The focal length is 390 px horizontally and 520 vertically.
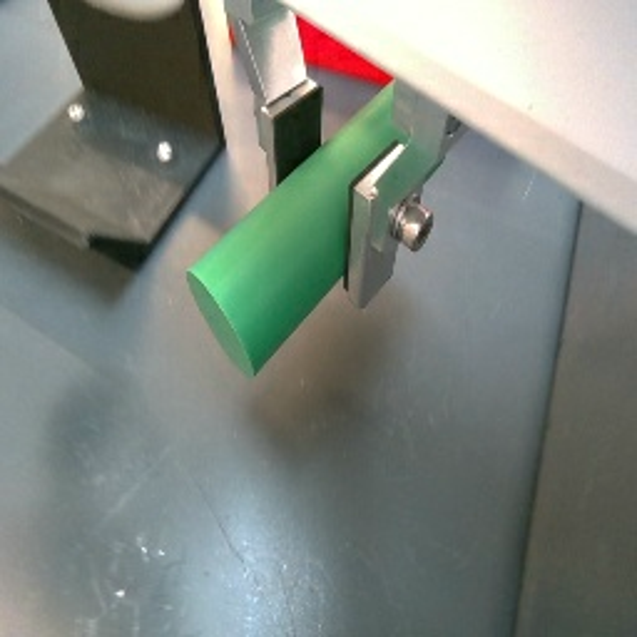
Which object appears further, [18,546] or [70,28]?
[70,28]

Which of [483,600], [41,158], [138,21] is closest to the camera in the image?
[483,600]

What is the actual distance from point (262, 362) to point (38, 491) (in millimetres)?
117

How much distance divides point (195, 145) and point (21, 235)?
4.28 inches

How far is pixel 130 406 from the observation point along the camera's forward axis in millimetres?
177

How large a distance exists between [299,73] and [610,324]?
0.147m

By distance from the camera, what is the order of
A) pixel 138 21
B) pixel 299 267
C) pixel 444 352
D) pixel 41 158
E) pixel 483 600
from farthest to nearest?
1. pixel 41 158
2. pixel 138 21
3. pixel 444 352
4. pixel 483 600
5. pixel 299 267

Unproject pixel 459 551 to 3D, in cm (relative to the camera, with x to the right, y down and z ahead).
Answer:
(5.6, 6.6, 14.7)

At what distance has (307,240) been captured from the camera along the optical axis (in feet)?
0.392

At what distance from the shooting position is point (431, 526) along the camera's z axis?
0.494ft

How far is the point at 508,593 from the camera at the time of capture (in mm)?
140

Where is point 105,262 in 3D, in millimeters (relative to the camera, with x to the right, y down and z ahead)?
(-115, -23, 215)

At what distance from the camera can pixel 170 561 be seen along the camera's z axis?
0.489 feet

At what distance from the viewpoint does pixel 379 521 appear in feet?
0.500

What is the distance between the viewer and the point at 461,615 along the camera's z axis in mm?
138

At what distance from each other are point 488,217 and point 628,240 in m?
0.063

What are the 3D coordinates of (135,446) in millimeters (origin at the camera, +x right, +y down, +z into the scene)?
(-77, 42, 169)

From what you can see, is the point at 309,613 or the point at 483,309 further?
the point at 483,309

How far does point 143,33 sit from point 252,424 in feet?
0.585

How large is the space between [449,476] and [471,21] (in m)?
0.134

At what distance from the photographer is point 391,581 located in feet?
0.470

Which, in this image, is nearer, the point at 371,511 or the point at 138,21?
the point at 371,511

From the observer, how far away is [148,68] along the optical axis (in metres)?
0.234
